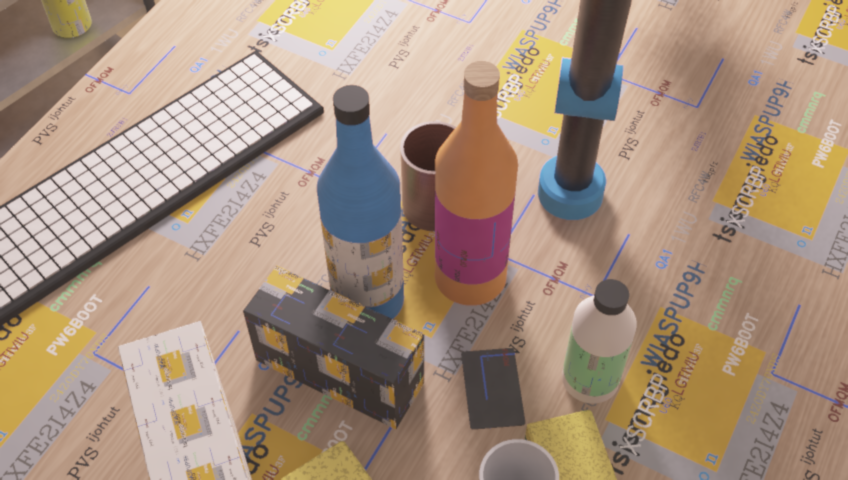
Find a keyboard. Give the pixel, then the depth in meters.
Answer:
[143, 177], 1.196 meters

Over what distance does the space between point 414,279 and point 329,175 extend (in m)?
0.228

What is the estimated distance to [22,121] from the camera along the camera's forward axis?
82.60 inches

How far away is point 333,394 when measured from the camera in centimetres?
104.2

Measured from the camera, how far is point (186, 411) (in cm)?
82.0

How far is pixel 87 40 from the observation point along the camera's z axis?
1968mm

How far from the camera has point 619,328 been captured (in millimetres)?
952

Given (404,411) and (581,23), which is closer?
(581,23)

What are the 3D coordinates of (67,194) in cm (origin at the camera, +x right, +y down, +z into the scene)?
(-39.3, -5.0, 118.1)

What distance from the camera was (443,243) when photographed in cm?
104.8

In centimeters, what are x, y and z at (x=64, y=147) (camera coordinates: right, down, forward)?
(-41.6, -10.7, 124.1)

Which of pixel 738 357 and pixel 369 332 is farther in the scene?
pixel 738 357

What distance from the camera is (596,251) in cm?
115.2

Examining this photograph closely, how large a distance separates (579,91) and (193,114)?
474mm

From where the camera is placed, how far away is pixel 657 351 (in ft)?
3.545

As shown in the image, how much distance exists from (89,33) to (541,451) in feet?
4.599

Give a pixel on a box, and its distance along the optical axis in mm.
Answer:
(336,346), 975 mm

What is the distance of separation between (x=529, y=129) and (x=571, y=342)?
342mm

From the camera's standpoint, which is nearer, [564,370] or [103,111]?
[564,370]
